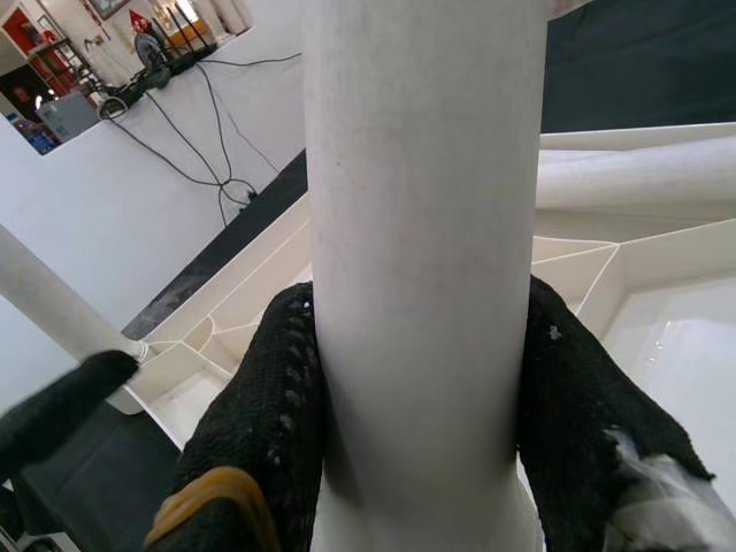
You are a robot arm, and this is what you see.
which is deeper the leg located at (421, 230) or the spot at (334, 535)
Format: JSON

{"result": "spot at (334, 535)"}

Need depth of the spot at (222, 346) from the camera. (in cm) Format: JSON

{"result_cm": 37}

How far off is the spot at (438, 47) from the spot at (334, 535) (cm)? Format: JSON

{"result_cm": 8}

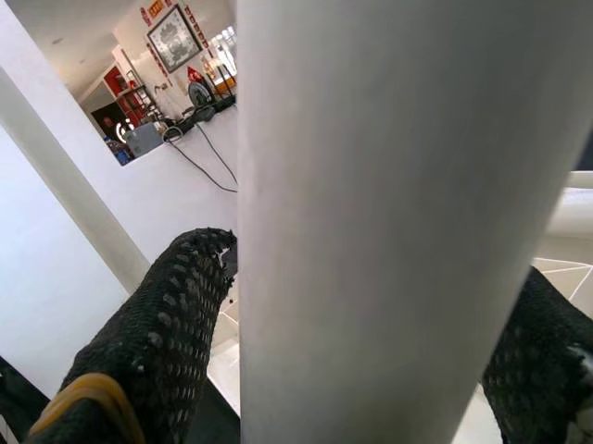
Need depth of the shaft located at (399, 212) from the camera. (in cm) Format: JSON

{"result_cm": 5}

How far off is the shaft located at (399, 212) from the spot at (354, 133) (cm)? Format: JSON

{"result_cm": 1}

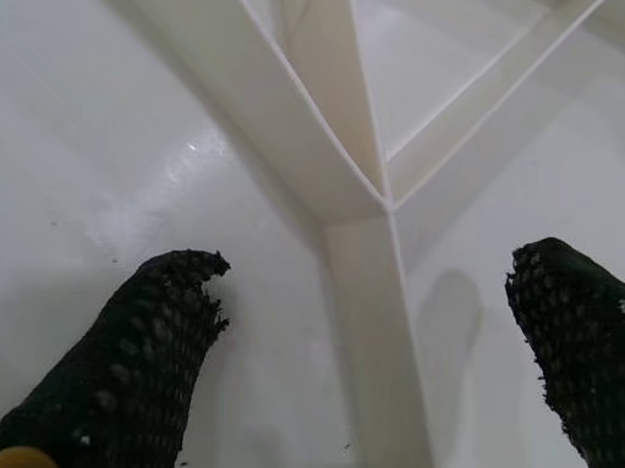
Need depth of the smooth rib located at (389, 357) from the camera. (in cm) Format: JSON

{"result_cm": 10}

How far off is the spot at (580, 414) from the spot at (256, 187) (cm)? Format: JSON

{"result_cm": 8}

